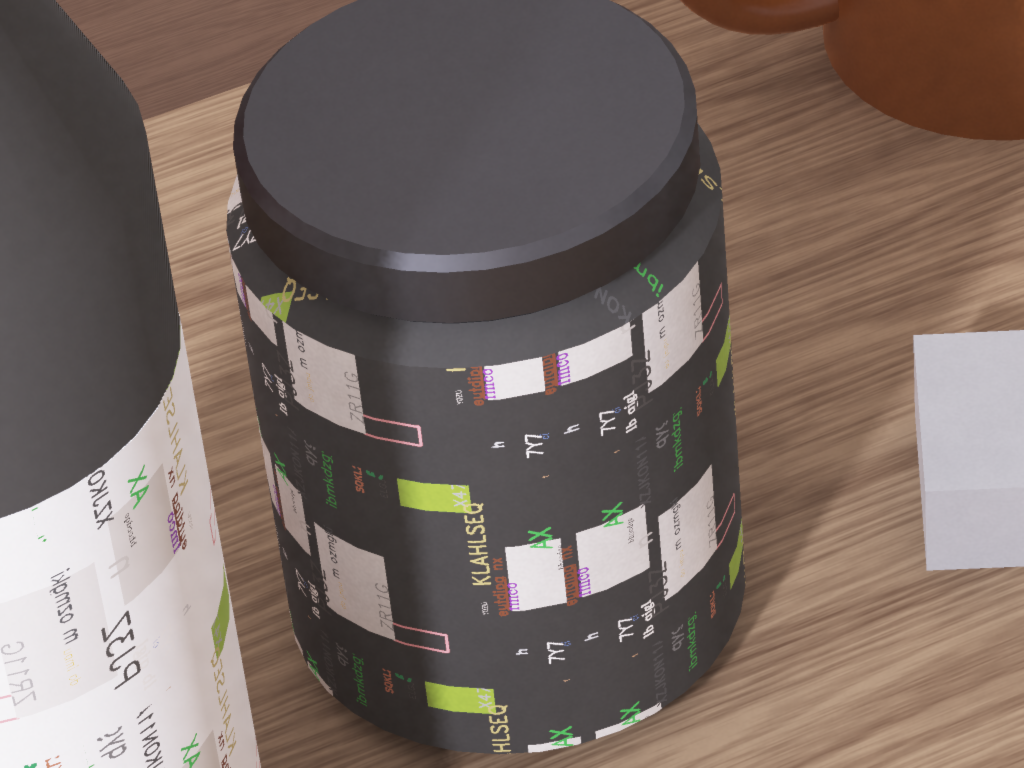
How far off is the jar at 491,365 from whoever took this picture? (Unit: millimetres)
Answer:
687 millimeters.
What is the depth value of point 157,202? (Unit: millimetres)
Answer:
608 millimeters.
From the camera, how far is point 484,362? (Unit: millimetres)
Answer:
687 millimeters.
